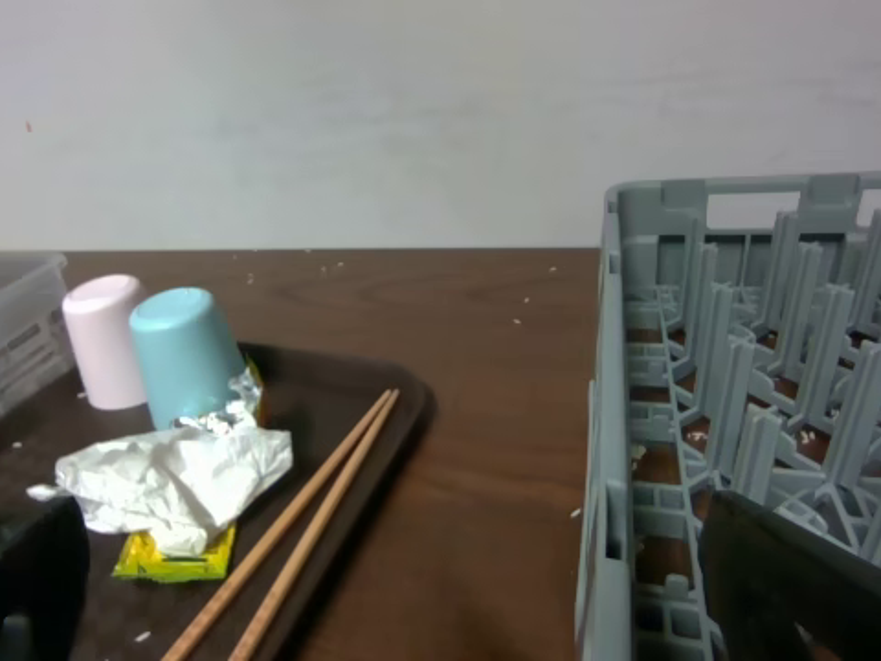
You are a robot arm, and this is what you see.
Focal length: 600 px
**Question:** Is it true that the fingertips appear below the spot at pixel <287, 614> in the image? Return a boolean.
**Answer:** false

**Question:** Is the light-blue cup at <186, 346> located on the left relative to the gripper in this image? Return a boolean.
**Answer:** true

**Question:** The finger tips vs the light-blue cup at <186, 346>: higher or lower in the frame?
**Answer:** lower

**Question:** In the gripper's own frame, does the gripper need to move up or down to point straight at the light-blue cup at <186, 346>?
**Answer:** down

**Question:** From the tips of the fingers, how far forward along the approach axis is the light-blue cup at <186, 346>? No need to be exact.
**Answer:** roughly 10 in

